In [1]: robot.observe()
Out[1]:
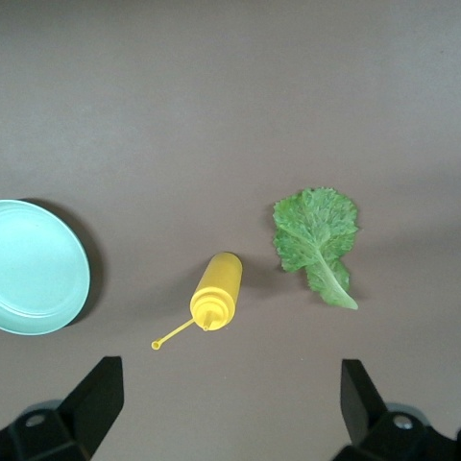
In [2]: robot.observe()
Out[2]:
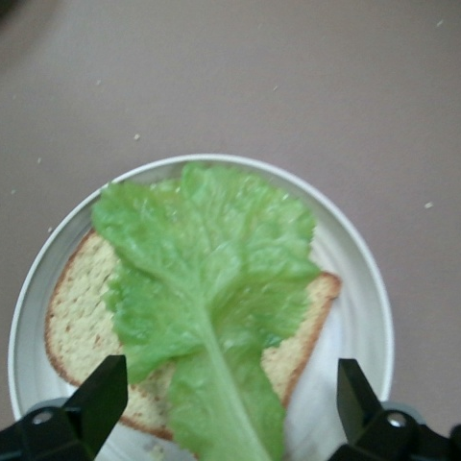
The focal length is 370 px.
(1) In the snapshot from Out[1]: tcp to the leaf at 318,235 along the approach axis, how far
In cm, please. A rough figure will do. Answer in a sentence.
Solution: The leaf at 318,235 lies ahead of the gripper tips, along the gripper axis, by 33 centimeters.
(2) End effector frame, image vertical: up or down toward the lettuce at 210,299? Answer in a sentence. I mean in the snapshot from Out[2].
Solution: For the fingers to point right at the lettuce at 210,299, the wrist-cam view says move up.
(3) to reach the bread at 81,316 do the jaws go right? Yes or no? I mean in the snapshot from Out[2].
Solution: no
